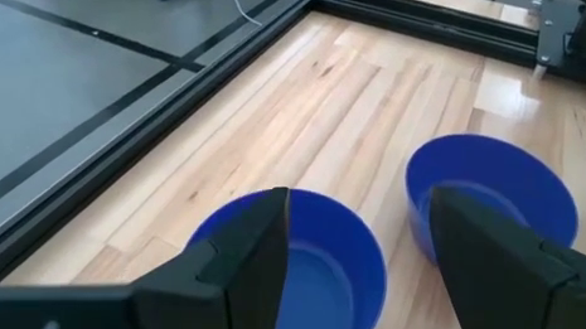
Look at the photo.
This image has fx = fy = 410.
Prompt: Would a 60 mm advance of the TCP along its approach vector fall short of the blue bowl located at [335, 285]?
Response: Yep

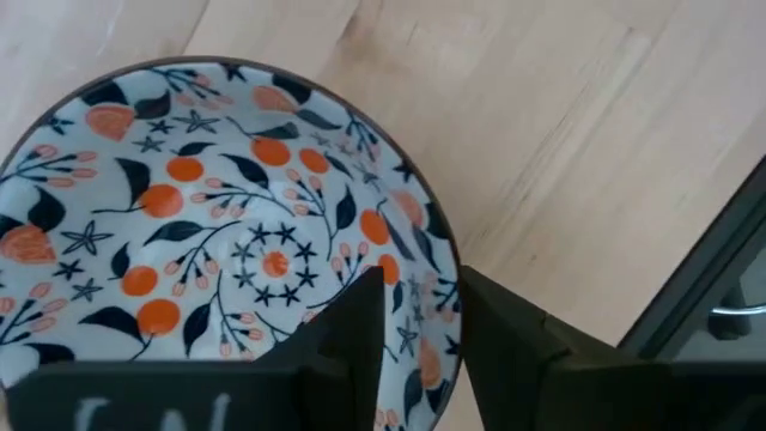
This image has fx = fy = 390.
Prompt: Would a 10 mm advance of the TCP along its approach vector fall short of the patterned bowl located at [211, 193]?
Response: Yep

